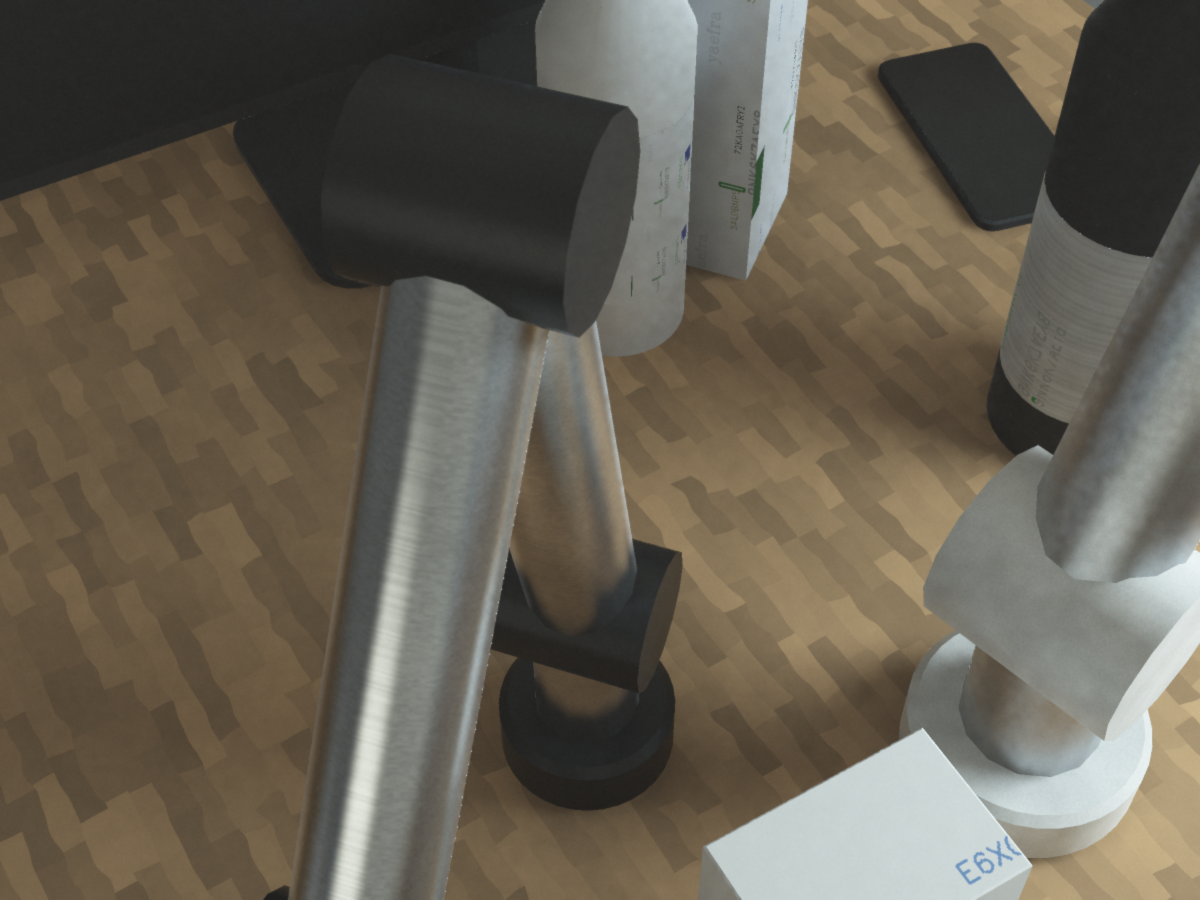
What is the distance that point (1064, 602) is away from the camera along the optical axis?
632 mm

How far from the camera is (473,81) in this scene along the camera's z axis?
424 mm

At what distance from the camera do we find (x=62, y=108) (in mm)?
871

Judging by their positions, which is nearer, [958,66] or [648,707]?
[648,707]

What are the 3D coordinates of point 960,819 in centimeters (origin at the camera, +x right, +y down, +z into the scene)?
(12.1, 12.4, 57.5)

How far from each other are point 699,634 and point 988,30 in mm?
504

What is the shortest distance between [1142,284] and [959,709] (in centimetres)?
22.5

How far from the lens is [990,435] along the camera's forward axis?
88.6 centimetres

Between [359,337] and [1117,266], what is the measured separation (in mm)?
400

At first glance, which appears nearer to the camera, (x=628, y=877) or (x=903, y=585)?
(x=628, y=877)

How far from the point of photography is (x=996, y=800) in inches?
28.10

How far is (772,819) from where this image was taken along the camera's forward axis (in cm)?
57.5

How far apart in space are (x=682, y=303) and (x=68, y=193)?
14.62 inches

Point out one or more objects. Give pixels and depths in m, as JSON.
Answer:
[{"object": "phone", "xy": [974, 129], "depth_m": 1.027}]

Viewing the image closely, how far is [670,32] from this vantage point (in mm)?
779

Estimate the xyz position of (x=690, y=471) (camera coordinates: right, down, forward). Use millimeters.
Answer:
(46, 11, 871)

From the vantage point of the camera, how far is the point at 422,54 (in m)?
0.964

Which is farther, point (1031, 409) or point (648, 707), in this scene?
point (1031, 409)
